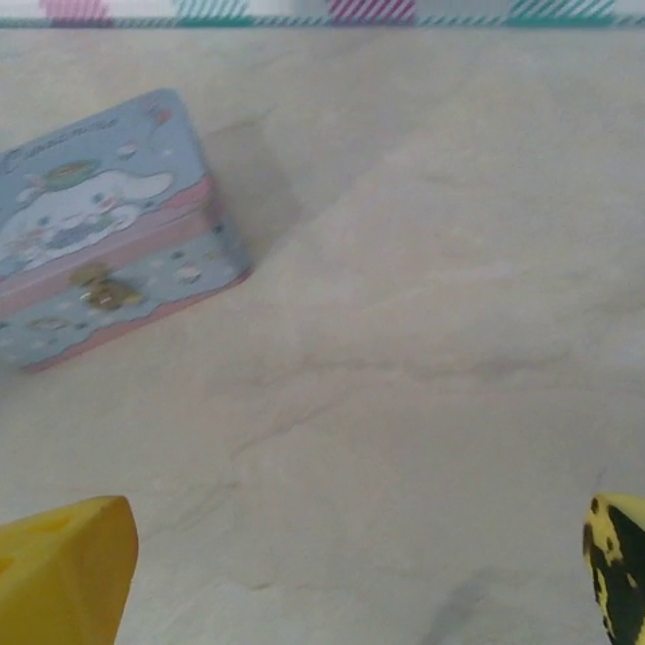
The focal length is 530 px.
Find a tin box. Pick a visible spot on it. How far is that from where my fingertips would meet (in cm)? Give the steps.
Where the fingertips would meet: at (358, 523), depth ≈ 9.3 cm
Tin box: at (74, 238), depth ≈ 30.2 cm
Forward = object depth − fingertip depth = 30.2 − 9.3 = 20.9 cm
Right of the fingertips ≈ -16.0 cm
Down from the fingertips ≈ -8.5 cm
Total distance = √(forward² + right² + down²) = √(20.9² + (-16.0)² + (-8.5)²) = 27.7 cm
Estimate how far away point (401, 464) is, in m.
0.282
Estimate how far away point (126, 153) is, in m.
0.332
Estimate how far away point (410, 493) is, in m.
0.274
